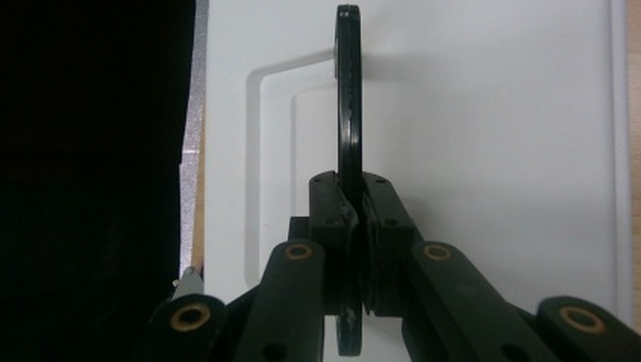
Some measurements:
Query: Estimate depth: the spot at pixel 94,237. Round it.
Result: 94 cm
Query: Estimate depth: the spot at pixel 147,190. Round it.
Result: 103 cm
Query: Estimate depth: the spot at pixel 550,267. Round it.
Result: 17 cm
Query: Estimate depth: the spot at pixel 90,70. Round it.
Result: 86 cm
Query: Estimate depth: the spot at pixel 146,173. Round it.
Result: 102 cm
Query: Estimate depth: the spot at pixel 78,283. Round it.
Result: 92 cm
